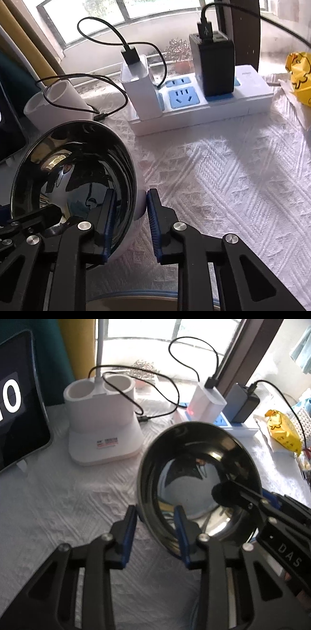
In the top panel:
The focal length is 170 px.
**Question:** Distance of the power strip near [203, 105] relative to the white-clothed worktop near [259, 189]? Answer in mm. Number only.
**Answer:** 103

**Question:** What depth does the camera see the power strip near [203, 105] at? Answer in mm. Number only.
**Answer:** 175

**Question:** Which is the more faraway one, point [24, 149] or the white-clothed worktop near [259, 189]?
**Answer:** point [24, 149]

**Question:** What's the distance to point [24, 133] from the camera position? Answer in mm. Number only.
**Answer:** 222

**Question:** How far is point [24, 149] from point [59, 42]? Answer in mm. Number only.
**Answer:** 1714

